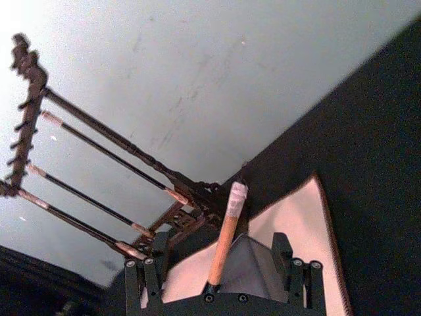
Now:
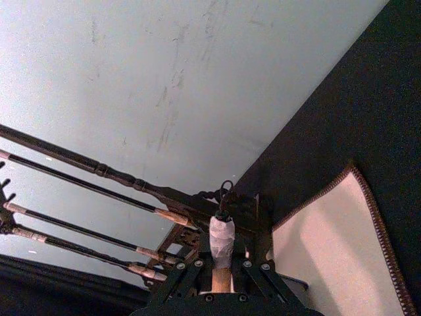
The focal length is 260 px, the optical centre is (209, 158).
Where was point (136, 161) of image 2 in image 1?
hidden
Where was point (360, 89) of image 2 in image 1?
[326, 126]
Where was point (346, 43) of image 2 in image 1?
[321, 93]
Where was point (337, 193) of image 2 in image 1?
[302, 192]
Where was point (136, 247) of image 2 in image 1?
[132, 222]
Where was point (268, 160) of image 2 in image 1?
[250, 170]
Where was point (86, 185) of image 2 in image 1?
[116, 159]
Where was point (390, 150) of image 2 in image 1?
[339, 166]
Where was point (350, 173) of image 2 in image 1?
[313, 179]
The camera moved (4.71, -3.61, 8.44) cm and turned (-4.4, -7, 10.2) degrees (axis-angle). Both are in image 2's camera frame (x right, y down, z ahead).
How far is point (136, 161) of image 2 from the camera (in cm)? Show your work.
Match in image 1: hidden, so can't triangulate
Depth by eye ~ 49.9 cm
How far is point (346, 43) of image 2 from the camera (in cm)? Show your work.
Match in image 1: (321, 93)
Lens distortion: small
With the camera's turn undone = (321, 93) rotated by (4.4, 7, -10.2) degrees = (348, 43)
Parallax in x = 348 - 346 = 2 px, too small to triangulate
Depth by eye ~ 29.7 cm
